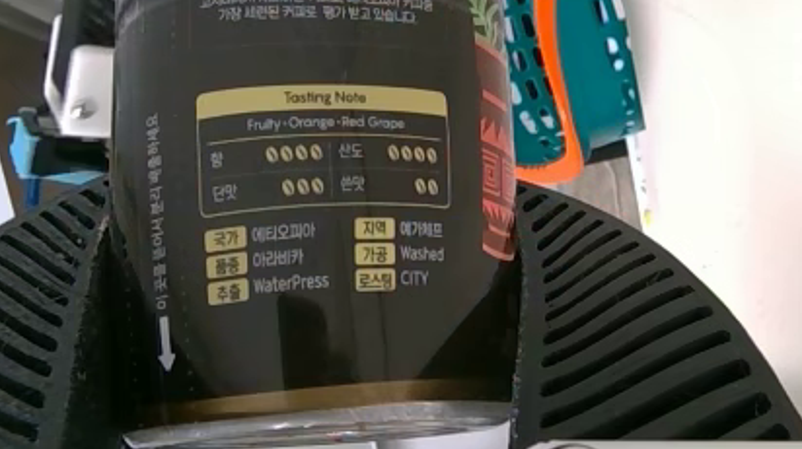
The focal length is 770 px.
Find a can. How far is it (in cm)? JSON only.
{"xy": [314, 160], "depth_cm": 9.4}
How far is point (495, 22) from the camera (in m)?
0.110
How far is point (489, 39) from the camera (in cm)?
10.8
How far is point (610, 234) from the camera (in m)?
0.104
